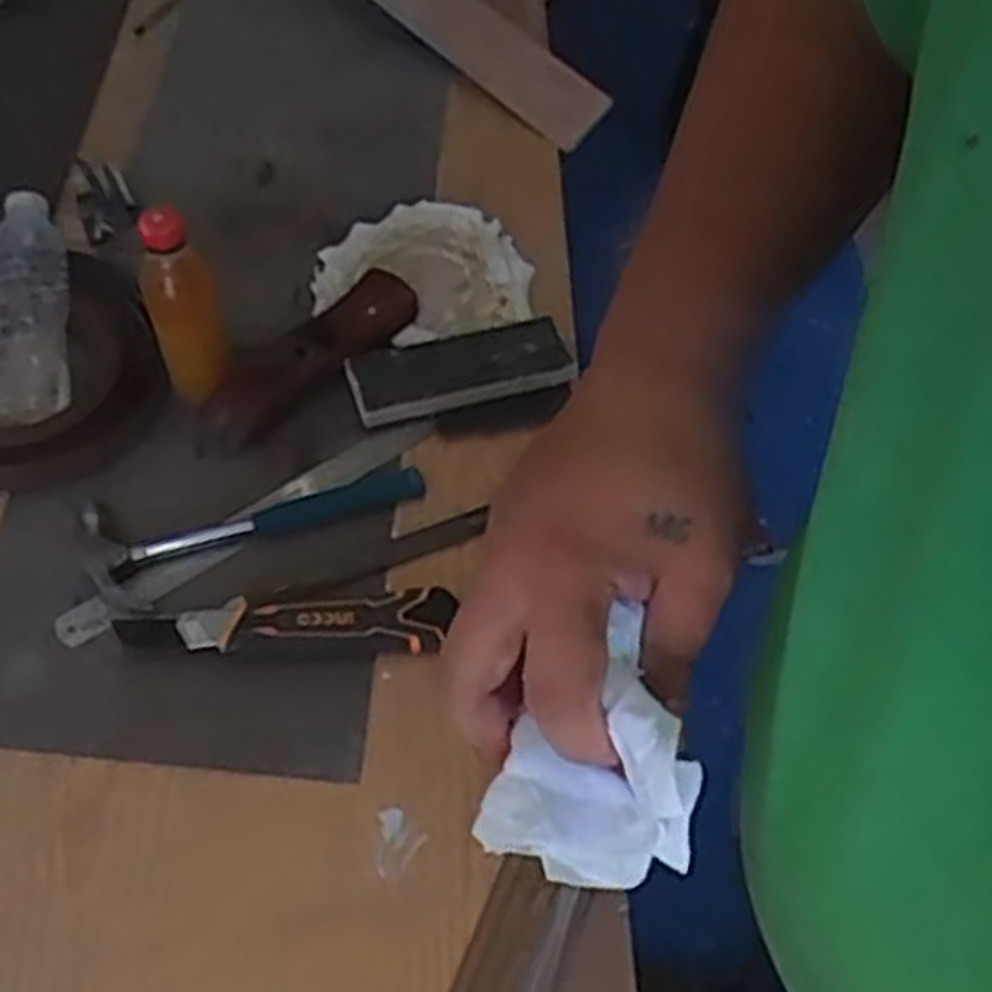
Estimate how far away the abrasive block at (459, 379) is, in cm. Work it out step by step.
Edges: (351, 396), (568, 347)
Physical span parallel to the image plane ≈ 17.7 cm
Span in pixels = √((568 − 351)² + (396 − 347)²) = 222 px
Focal length ≈ 1120 px
Depth = focal length × physical span / span in pixels = 1120 × 17.7 / 222 = 89.3 cm
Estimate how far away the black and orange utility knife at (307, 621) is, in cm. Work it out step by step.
Edges: (117, 637), (455, 617)
Physical span parallel to the image plane ≈ 23.4 cm
Span in pixels = √((455 − 117)² + (637 − 617)²) = 339 px
Depth = focal length × physical span / span in pixels = 1120 × 23.4 / 339 = 77.3 cm
